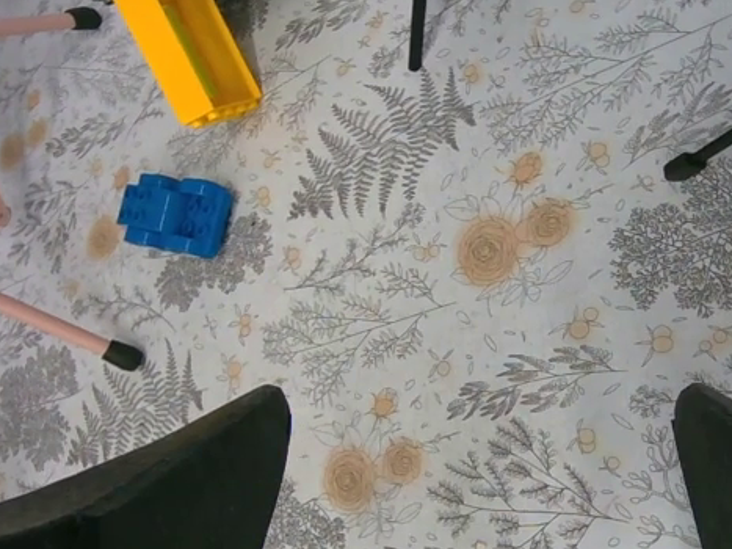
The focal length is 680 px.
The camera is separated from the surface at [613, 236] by 14.6 in.
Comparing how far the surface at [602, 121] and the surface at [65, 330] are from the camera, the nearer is the surface at [602, 121].
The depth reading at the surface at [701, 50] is 14.3 in.
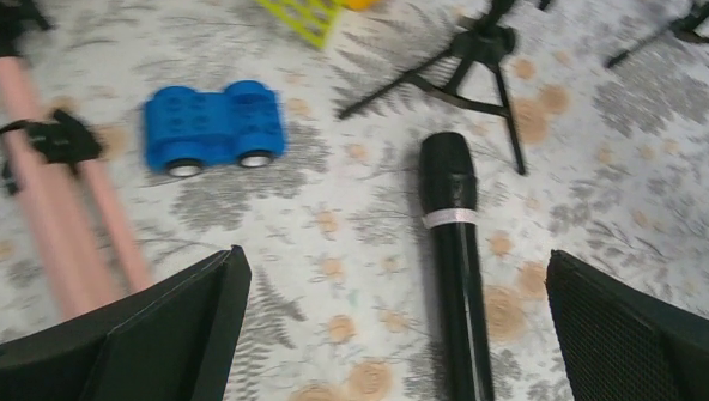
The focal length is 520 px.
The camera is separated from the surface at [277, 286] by 14.1 in.
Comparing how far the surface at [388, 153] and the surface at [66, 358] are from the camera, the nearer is the surface at [66, 358].
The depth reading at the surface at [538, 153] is 16.9 in.
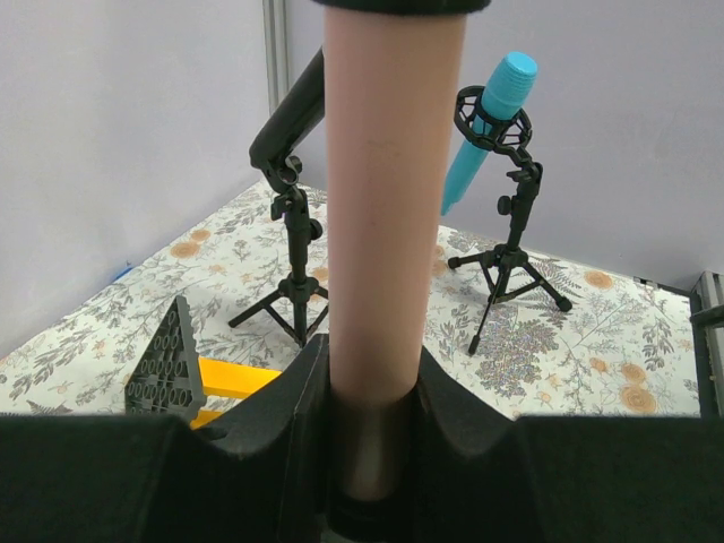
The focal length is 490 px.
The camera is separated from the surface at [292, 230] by 18.2 in.
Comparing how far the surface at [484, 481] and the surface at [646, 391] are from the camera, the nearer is the surface at [484, 481].
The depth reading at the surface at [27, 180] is 19.8 in.
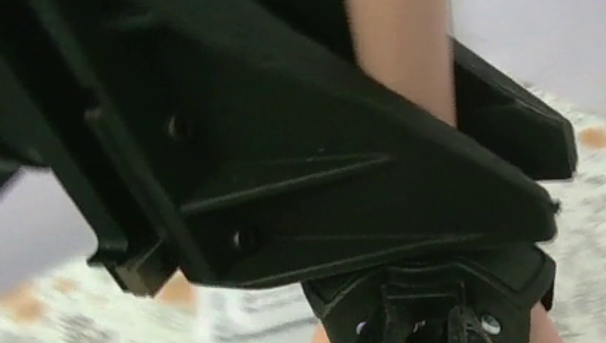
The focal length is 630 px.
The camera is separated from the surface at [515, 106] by 5.3 in.
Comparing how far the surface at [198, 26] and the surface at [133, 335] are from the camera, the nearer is the surface at [198, 26].
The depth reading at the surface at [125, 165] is 5.4 in.
